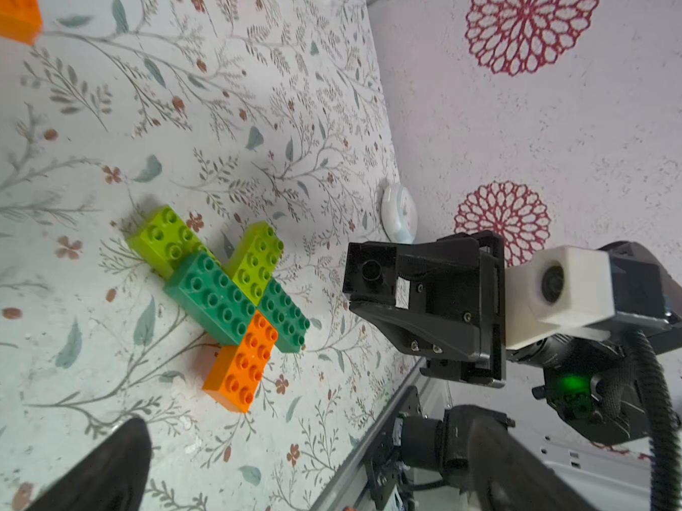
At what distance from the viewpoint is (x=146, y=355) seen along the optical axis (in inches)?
8.75

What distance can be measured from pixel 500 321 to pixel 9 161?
307 millimetres

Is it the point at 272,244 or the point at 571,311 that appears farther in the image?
the point at 272,244

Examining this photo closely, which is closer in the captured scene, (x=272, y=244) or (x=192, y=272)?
(x=192, y=272)

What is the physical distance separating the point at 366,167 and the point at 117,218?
0.425 meters

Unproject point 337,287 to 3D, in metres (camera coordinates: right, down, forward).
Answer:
(-0.008, 0.038, 0.443)

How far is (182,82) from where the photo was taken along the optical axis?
0.275m

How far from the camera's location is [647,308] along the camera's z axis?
0.167 m

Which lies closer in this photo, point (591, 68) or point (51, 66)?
point (51, 66)

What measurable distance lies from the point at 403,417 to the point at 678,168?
57.3 centimetres

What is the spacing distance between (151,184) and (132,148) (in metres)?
0.026

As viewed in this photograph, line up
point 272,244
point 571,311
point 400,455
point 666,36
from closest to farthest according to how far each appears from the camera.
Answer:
point 571,311, point 272,244, point 400,455, point 666,36

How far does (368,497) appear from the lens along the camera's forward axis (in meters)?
0.437

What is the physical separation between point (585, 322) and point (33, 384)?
11.13 inches

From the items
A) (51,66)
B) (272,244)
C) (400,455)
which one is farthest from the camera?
(400,455)

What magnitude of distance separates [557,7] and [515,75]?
4.34 inches

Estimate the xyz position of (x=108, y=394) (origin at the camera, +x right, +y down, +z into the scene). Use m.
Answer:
(-0.143, 0.080, 0.200)

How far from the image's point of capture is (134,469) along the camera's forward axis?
0.084 m

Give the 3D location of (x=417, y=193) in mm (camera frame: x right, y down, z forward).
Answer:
(169, -134, 782)

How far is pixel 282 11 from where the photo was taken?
1.392 feet

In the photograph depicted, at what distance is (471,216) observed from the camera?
745mm

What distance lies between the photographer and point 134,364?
0.215 metres

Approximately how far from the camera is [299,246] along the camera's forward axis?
0.387 meters
